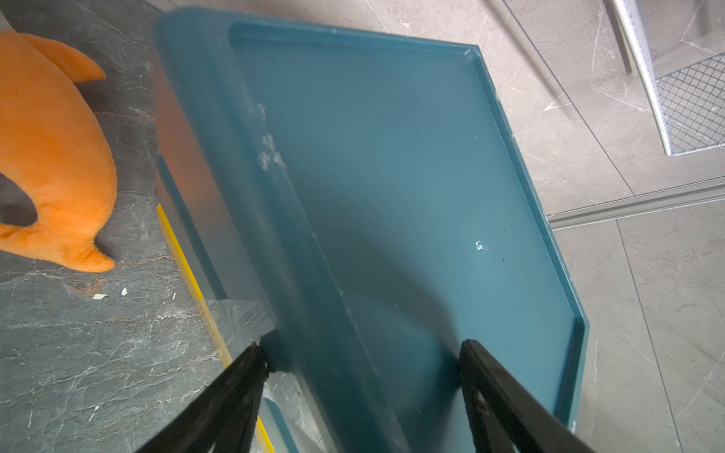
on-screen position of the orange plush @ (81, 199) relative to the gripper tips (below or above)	above
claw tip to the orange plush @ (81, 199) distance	224 mm
